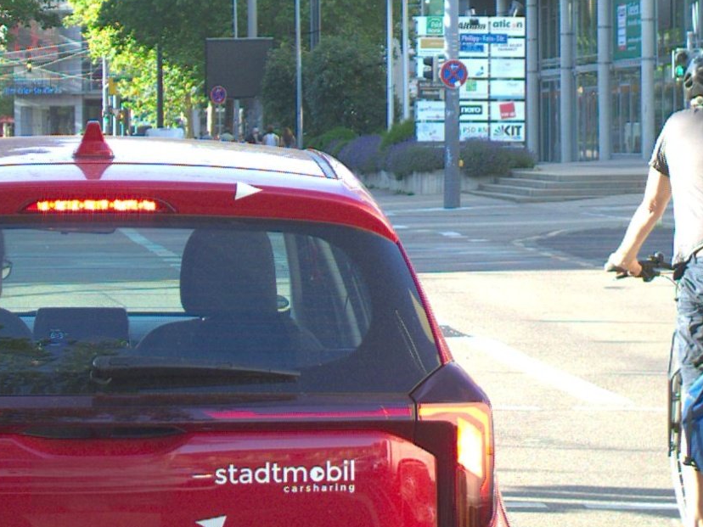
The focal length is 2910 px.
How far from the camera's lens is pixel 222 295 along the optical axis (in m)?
5.28

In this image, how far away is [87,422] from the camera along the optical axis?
17.0ft

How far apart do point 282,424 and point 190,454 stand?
187 millimetres

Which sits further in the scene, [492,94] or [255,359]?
[492,94]

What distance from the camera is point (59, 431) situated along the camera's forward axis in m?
5.16

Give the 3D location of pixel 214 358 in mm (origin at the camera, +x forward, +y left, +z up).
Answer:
(5192, 245, -169)

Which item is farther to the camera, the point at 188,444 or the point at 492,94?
the point at 492,94

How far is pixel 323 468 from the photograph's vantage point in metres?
5.15

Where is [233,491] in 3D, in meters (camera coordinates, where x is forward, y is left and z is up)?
(5.15, 0.21, -0.40)

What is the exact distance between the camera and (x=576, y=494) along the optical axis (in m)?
12.2

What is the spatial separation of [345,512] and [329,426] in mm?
194

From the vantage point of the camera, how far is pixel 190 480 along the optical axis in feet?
16.8

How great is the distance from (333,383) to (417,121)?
2691 inches

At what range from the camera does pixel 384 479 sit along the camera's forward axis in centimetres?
517

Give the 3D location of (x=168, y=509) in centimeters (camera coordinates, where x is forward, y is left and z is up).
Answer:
(511, 32, -43)

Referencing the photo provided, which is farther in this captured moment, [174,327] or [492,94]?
[492,94]

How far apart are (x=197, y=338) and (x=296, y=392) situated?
212mm

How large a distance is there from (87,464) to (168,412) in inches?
7.1

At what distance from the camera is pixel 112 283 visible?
526 centimetres

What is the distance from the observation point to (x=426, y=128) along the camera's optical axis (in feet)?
240

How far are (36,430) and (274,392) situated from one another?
0.43m
